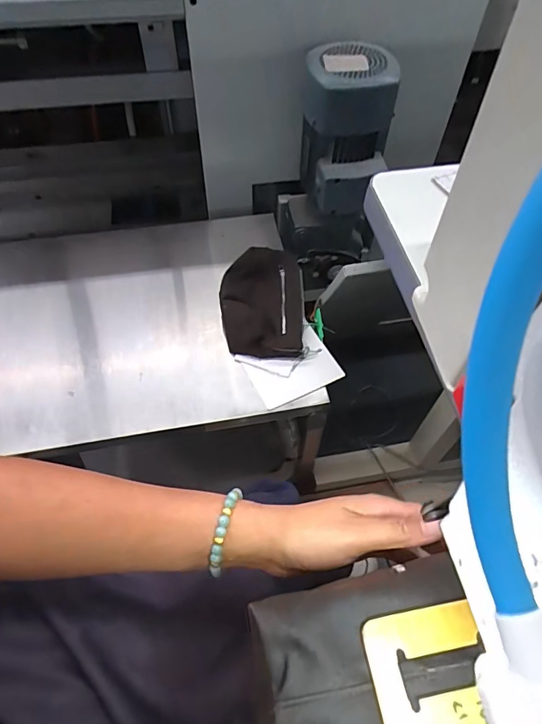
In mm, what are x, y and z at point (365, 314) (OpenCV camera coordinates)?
(208, -106, 1010)

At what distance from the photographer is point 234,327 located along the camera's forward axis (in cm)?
75.1

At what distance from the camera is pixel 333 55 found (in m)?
0.751

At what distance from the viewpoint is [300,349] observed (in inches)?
28.47

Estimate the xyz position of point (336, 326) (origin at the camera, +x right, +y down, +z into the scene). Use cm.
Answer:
(14.7, -8.0, 103.3)

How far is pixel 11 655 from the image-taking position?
1.150 feet

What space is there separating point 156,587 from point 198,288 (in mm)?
529

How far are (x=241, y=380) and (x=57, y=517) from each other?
1.399ft

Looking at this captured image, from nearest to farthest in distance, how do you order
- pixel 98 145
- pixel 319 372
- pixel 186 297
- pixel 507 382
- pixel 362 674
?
pixel 507 382 → pixel 362 674 → pixel 319 372 → pixel 186 297 → pixel 98 145

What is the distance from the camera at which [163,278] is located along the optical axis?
0.845m

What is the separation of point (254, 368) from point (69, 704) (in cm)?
47.6

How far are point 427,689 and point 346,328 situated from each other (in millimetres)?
904

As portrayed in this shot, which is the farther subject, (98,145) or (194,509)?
(98,145)

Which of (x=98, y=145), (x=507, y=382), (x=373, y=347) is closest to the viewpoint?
(x=507, y=382)

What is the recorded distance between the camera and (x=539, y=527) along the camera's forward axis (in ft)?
0.356

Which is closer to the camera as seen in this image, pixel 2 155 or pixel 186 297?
pixel 186 297

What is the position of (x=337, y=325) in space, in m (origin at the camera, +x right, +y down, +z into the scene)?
(0.150, -0.083, 1.033)

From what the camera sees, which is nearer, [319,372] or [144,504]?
[144,504]

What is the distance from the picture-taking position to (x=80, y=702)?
1.146 ft

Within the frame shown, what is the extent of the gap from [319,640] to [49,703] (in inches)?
10.22

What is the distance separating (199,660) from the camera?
407mm

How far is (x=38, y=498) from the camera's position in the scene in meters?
0.317

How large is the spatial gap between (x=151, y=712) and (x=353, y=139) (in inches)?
30.93
